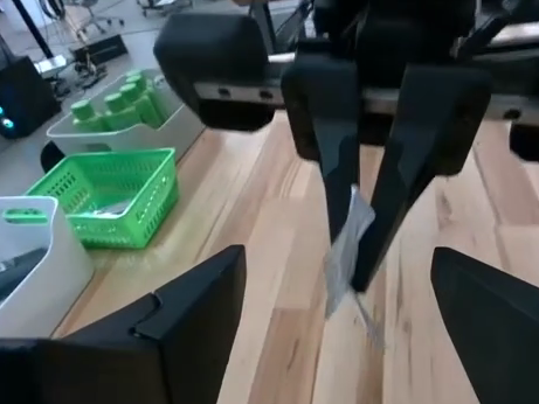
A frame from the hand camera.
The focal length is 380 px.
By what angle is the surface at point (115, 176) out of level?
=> About 84 degrees.
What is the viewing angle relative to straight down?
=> About 54 degrees.
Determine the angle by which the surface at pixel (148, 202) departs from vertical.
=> About 12 degrees.
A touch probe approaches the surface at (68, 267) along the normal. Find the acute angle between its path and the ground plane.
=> About 6 degrees.
